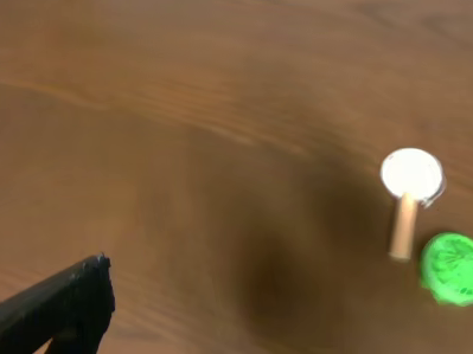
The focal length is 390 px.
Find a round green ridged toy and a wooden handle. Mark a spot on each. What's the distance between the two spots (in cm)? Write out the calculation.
Round green ridged toy: at (455, 258), depth ≈ 29.8 cm
Wooden handle: at (400, 252), depth ≈ 31.1 cm
Difference in the image plane ≈ 4.0 cm
Depth difference = 31.1 - 29.8 = 1.3 cm
Straight-line distance = sqrt(difference in the image plane^2 + depth difference^2) = sqrt(4.0^2 + 1.3^2) = 4.2 cm
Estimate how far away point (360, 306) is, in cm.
30.1
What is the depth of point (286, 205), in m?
0.347
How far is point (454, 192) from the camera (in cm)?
36.1
